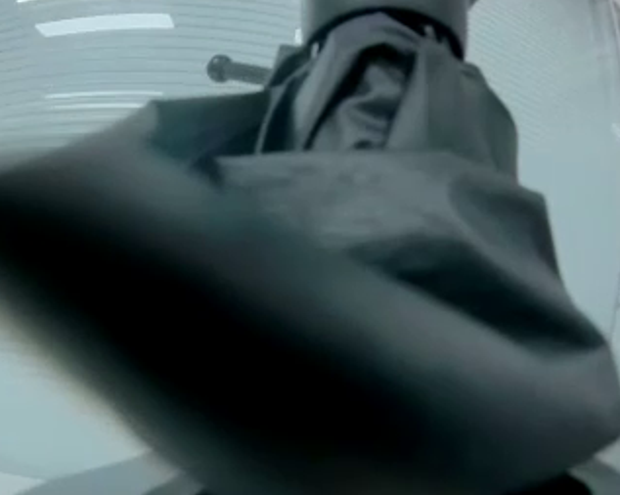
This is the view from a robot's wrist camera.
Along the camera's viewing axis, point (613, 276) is 76 centimeters out.
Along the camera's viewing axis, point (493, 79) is 68 centimeters out.
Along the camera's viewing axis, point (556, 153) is 72 centimeters out.
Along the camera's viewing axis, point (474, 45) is 67 centimeters out.
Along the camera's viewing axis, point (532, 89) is 71 centimeters out.
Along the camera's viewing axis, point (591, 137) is 76 centimeters out.
